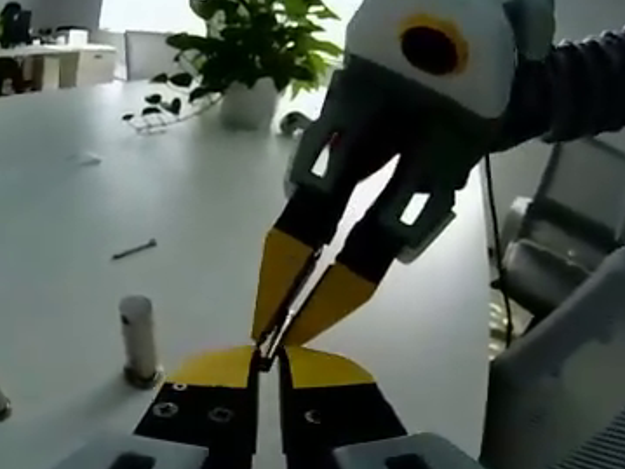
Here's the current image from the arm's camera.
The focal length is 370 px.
Prompt: Please tell me the depth of the surface at <309, 295> as seen from the camera. Measure in inches. Tell me briefly.
Response: The surface at <309, 295> sits 5.9 inches from the camera.

Prompt: Kindly provide the distance between the surface at <100, 145> and the surface at <309, 295>. Measure in inches. Use a full sentence.
Response: The distance from the surface at <100, 145> to the surface at <309, 295> is 22.2 inches.

Prompt: how far away is the surface at <114, 101> from the camera in this shot
Measure in inches. Use a full sentence.
Response: Judging by eye, the surface at <114, 101> is 32.9 inches from the camera.

Prompt: How far into the scene is the surface at <16, 267>, counting from the camera in inches? Tell me briefly.
Response: The depth of the surface at <16, 267> is 9.9 inches.

Prompt: Camera distance of the surface at <21, 149> in inches? Use a full sentence.
Response: Measured from the camera, the surface at <21, 149> is 18.0 inches away.

Prompt: Less than 7 inches from the camera: is that where the surface at <133, 262> is?
Response: no

Prompt: Hey, which is nearer the camera, the surface at <89, 61> or the surface at <100, 145>? Use a full sentence.
Response: In the comparison between the surface at <89, 61> and the surface at <100, 145>, the closer to the camera is the surface at <100, 145>.

Prompt: how far apart the surface at <89, 61> and the surface at <16, 267>
Measure in inches. Use a full sentence.
Response: The straight-line distance between the surface at <89, 61> and the surface at <16, 267> is 128.2 inches.

